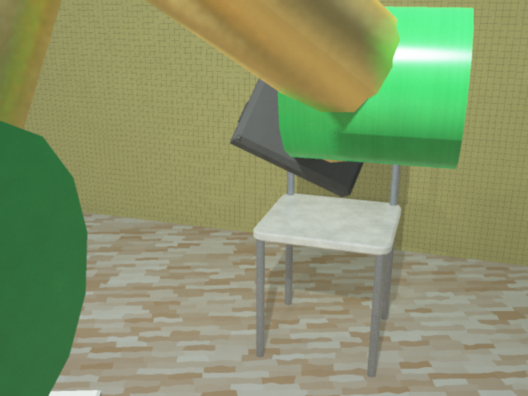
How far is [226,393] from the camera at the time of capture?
1.879 m

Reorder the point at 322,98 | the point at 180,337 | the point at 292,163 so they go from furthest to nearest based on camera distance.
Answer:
the point at 180,337
the point at 292,163
the point at 322,98

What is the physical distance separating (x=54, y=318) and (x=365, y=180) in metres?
2.751

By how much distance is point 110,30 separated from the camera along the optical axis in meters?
3.008

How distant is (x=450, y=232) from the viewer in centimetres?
282.1

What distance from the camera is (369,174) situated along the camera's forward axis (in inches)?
112.17

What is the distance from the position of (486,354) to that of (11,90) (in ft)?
7.136

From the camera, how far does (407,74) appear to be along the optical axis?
285mm

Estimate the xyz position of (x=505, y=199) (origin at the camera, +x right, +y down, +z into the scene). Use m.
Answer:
(1.077, 0.006, 2.702)

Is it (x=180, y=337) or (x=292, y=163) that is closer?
(x=292, y=163)

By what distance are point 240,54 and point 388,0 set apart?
8.236 feet

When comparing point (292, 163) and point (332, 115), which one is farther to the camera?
point (292, 163)

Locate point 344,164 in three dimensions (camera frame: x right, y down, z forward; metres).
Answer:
(0.062, -0.026, 0.464)

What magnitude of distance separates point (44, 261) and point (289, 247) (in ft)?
7.153

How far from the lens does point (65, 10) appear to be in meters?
3.044

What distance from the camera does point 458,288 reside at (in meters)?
2.552

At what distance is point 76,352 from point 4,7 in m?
2.093

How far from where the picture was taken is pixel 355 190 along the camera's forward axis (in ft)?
9.491

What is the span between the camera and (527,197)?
8.766 ft

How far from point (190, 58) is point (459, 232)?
1.513 meters

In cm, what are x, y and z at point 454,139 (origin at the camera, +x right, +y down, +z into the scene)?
(9.1, -2.8, 29.1)

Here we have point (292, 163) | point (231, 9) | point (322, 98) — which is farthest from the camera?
point (292, 163)

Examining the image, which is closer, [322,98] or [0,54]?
[0,54]
